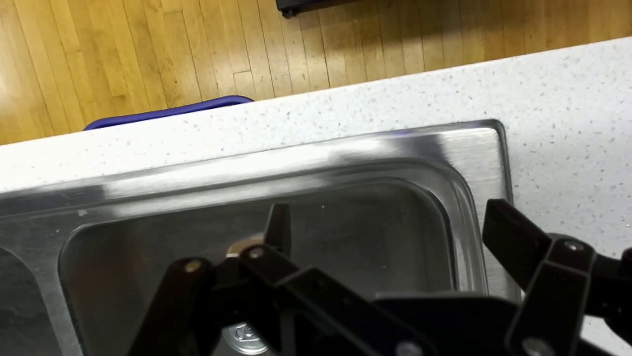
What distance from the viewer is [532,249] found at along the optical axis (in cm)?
12.6

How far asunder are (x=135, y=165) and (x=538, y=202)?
0.318m

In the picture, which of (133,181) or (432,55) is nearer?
(133,181)

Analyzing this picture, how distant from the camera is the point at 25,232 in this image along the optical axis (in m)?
0.309

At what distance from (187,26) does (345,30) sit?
0.489m

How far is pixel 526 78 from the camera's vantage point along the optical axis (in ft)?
0.891

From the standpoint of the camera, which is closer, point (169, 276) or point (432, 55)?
point (169, 276)

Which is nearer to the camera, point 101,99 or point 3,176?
point 3,176

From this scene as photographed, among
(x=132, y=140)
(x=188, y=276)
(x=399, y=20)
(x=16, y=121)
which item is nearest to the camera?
(x=188, y=276)

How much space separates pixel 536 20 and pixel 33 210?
125.3 centimetres

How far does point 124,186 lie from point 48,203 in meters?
0.070

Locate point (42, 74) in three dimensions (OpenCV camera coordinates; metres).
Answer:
(-0.917, -0.345, 1.206)

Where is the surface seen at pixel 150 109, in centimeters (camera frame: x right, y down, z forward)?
(-55.3, -22.9, 119.2)

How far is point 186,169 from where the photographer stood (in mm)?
281

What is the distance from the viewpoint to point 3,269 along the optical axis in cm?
46.0

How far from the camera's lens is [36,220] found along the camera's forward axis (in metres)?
0.305

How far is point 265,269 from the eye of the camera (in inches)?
4.23

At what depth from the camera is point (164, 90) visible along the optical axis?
1.173 meters

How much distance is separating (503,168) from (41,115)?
1.466 meters

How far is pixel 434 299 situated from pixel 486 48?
116.6 cm

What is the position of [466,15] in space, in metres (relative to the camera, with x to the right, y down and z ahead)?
(0.433, -0.478, 1.063)

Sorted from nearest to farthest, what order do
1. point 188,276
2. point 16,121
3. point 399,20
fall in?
point 188,276, point 399,20, point 16,121

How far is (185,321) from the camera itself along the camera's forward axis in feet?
0.286
